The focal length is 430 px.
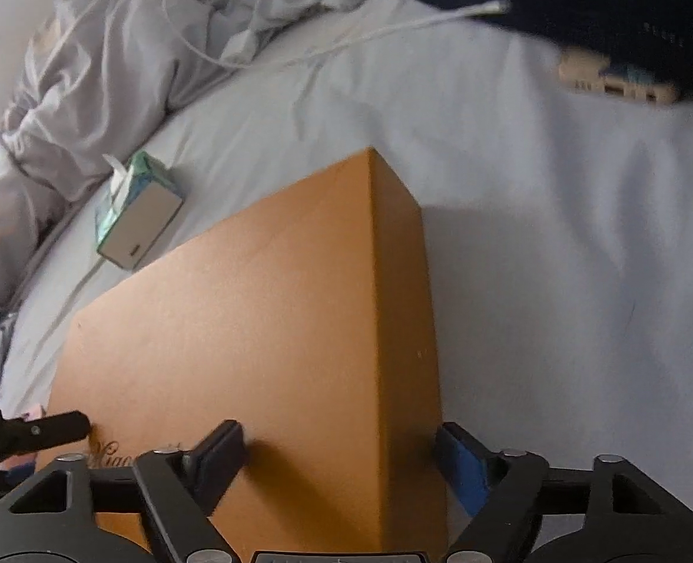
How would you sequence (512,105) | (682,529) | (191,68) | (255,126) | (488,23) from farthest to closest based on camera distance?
(191,68) → (255,126) → (488,23) → (512,105) → (682,529)

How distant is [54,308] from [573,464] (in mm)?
615

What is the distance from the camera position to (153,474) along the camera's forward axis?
0.255 ft

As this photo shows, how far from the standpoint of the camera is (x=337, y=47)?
0.421 metres

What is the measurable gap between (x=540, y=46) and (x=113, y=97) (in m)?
0.668

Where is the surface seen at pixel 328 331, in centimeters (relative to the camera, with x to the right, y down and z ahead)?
(-0.5, 1.5, 13.4)

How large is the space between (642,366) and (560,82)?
16.3cm

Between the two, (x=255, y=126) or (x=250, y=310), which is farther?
(x=255, y=126)

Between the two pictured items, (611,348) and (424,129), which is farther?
(424,129)

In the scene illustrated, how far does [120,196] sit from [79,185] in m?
0.449

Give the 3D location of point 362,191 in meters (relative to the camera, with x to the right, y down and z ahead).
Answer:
(0.006, -0.032, 0.157)

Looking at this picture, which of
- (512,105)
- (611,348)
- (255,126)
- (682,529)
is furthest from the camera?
(255,126)

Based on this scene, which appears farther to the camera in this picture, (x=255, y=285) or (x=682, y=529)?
(x=255, y=285)

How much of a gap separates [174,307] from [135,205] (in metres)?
0.250

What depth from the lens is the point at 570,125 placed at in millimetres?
187

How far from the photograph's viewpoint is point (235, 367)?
0.493 feet

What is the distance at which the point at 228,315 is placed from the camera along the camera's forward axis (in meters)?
0.167

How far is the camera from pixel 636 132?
0.162 metres

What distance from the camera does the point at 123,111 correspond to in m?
0.636

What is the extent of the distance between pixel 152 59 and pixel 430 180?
58.8cm

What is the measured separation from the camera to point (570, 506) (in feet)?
0.245

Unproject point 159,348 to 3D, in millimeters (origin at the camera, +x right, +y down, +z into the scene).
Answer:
(-84, 29, 184)

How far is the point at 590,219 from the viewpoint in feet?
0.511
